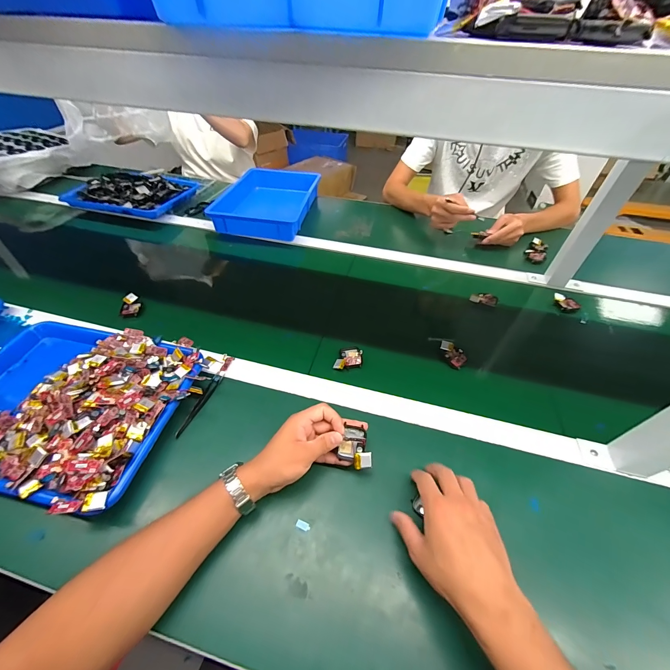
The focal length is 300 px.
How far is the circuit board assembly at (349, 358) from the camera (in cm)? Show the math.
Edge pixels: (333, 364), (362, 363)
Actual size ≈ 5.2 cm
Size in the image = √((362 − 333)² + (364 − 363)²) = 29 px
Depth = focal length × actual size ÷ size in the image = 300 × 5.2 ÷ 29 = 53.8 cm
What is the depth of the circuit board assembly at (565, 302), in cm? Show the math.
Edge pixels: (553, 296), (580, 308)
Actual size ≈ 6.4 cm
Size in the image = √((580 − 553)² + (308 − 296)²) = 30 px
Depth = focal length × actual size ÷ size in the image = 300 × 6.4 ÷ 30 = 64.0 cm
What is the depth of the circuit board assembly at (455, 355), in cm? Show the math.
Edge pixels: (441, 341), (463, 365)
Actual size ≈ 6.1 cm
Size in the image = √((463 − 441)² + (365 − 341)²) = 33 px
Depth = focal length × actual size ÷ size in the image = 300 × 6.1 ÷ 33 = 55.5 cm
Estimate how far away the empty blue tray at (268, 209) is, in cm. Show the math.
Edge pixels: (205, 208), (305, 218)
Actual size ≈ 30.8 cm
Size in the image = √((305 − 205)² + (218 − 208)²) = 100 px
Depth = focal length × actual size ÷ size in the image = 300 × 30.8 ÷ 100 = 92.4 cm
